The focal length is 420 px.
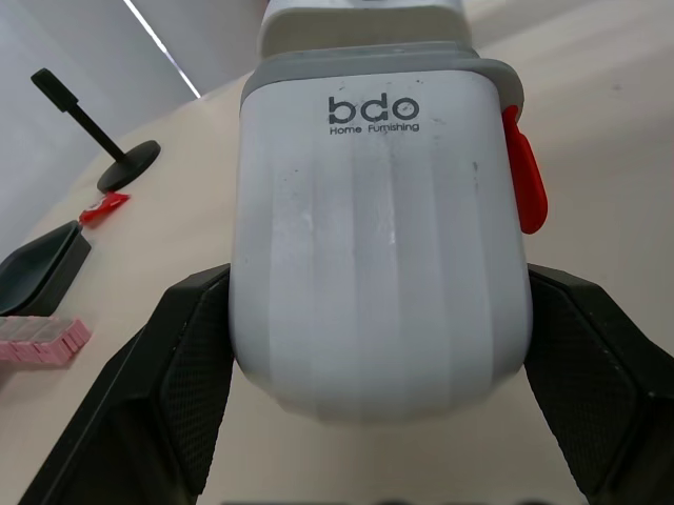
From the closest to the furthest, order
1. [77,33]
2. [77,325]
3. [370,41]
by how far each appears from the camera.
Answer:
[370,41]
[77,325]
[77,33]

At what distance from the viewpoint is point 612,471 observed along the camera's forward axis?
0.06 meters

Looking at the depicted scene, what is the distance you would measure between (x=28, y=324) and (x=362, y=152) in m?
0.33

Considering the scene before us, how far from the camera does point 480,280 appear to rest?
0.07m

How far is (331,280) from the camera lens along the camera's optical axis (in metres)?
0.07

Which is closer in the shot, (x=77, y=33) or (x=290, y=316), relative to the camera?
(x=290, y=316)

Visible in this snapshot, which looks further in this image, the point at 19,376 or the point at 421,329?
the point at 19,376

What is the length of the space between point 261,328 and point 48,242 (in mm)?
449

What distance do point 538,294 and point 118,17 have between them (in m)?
1.03

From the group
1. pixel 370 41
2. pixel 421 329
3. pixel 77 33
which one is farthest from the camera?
pixel 77 33

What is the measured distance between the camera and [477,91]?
87 mm

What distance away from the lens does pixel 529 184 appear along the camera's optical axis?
0.334 ft

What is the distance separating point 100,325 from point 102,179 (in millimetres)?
306

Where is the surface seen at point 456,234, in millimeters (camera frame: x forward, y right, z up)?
(76, 21, 3)

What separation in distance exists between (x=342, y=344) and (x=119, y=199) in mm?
479

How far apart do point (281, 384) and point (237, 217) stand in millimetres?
34

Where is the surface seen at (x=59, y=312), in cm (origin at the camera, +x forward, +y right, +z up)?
(35.5, -24.2, -5.3)

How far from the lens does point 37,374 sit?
29.9 cm

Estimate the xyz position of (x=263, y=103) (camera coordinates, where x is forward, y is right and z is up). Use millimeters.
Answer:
(93, -17, 33)

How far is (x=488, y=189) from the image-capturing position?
80 millimetres

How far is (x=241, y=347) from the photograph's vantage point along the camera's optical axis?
78 millimetres

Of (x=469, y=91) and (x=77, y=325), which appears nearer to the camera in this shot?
(x=469, y=91)

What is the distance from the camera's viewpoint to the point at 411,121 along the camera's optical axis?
0.08 meters
